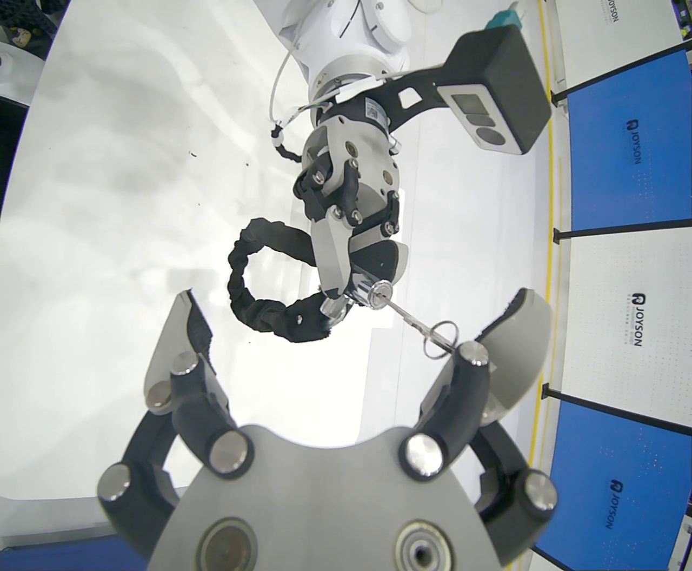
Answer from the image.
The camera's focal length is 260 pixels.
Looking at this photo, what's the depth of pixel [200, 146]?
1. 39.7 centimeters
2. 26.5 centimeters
1
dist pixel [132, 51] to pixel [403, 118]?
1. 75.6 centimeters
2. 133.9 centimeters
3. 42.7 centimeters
3
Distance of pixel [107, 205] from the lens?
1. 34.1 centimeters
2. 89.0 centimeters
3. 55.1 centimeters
1
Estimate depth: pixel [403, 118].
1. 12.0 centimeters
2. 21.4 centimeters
2
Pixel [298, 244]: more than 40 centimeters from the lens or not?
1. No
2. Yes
1
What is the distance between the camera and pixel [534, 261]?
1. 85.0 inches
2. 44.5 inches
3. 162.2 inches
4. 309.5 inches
1
